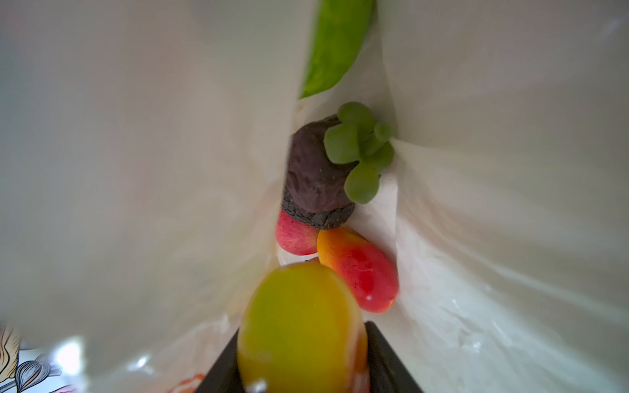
Checking: how far is point [365, 259] from my camera right now? I need it in millimetres.

About 167 millimetres.

What's the distance to point [359, 318] from the camera position? I need it in millimetres.

About 79 millimetres.

Estimate the camera's range to point [237, 346]. I need it in millimetres.

About 74 millimetres.

Figure out the depth difference between point [326, 216] and the closer point [358, 332]
I need it in millimetres.

About 89 millimetres.

What is the depth value of point [347, 336]? I need it in millimetres.

About 71 millimetres.

